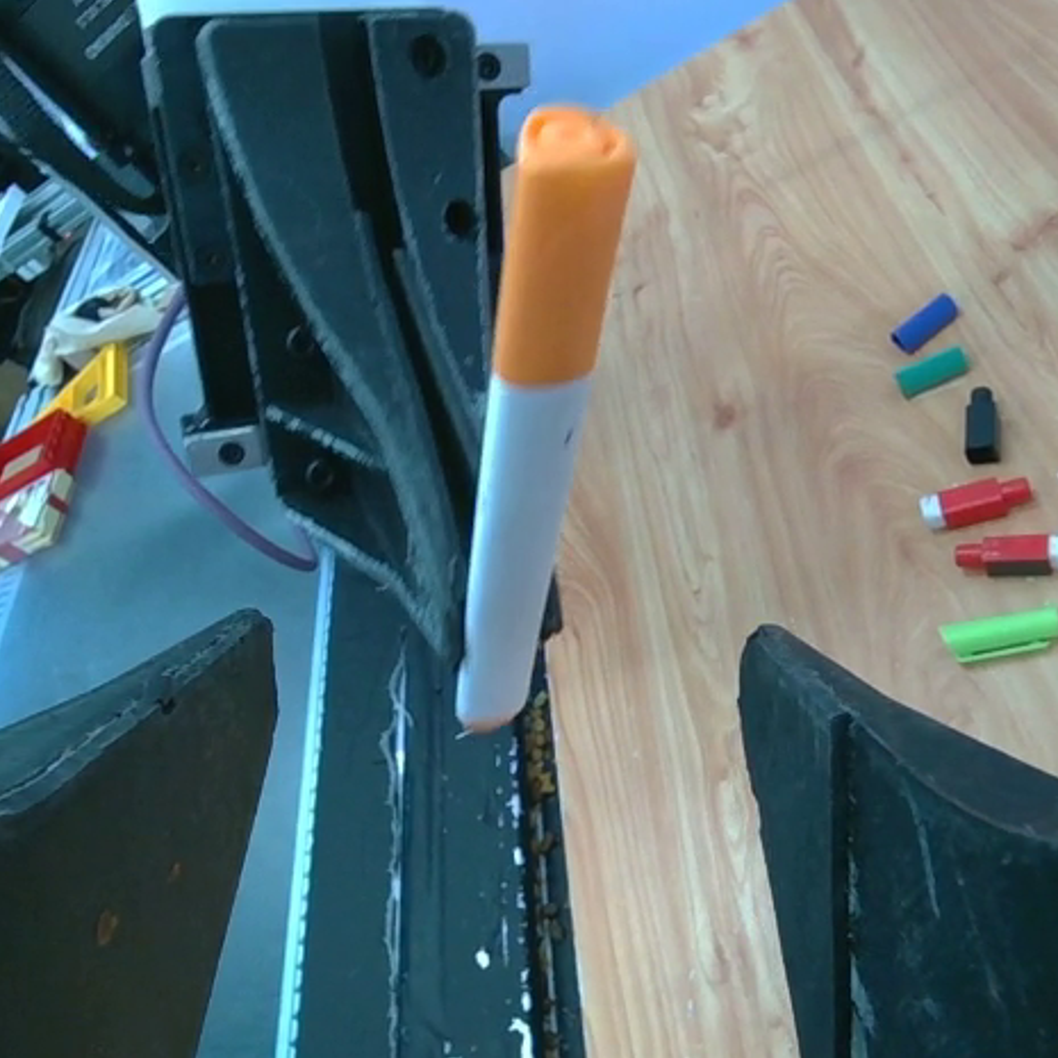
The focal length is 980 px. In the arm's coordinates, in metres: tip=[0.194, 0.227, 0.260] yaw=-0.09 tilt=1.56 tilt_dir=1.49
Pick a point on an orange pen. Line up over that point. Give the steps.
Orange pen: pixel (572, 151)
Where the gripper would land: (890, 991)
Offset right in the picture ≈ 0.045 m, after correcting for the viewing angle (in raw pixels, the point is left of the landing spot)
Offset up in the picture ≈ 0.007 m
Picture right, in the arm's axes = (cos(yaw), sin(yaw)) = (cos(-0.09), sin(-0.09)) = (0.996, -0.090)
Picture up, in the arm's axes = (-sin(yaw), cos(yaw)) = (0.090, 0.996)
Move = offset right × picture right + offset up × picture up = 0.045 × (0.996, -0.090) + 0.007 × (0.090, 0.996) = (0.045, 0.003) m
New position = tip + move = (0.194, 0.227) + (0.045, 0.003) = (0.239, 0.230) m
Distance to move = √(0.045² + 0.003²) = 0.045 m
Lined up already (within 0.02 m)? 0.045 ≥ 0.02, so no
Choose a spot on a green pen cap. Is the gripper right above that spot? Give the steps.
Green pen cap: pixel (1013, 633)
Where the gripper would land: (890, 991)
Offset right in the picture ≈ 0.071 m
Offset up in the picture ≈ 0.109 m
Picture right, in the arm's axes = (cos(yaw), sin(yaw)) = (cos(-0.09), sin(-0.09)) = (0.996, -0.090)
Picture up, in the arm's axes = (-sin(yaw), cos(yaw)) = (0.090, 0.996)
Move = offset right × picture right + offset up × picture up = 0.071 × (0.996, -0.090) + 0.109 × (0.090, 0.996) = (0.081, 0.102) m
New position = tip + move = (0.194, 0.227) + (0.081, 0.102) = (0.275, 0.329) m
Distance to move = √(0.081² + 0.102²) = 0.130 m
Lined up (within 0.02 m)? 0.130 ≥ 0.02, so no
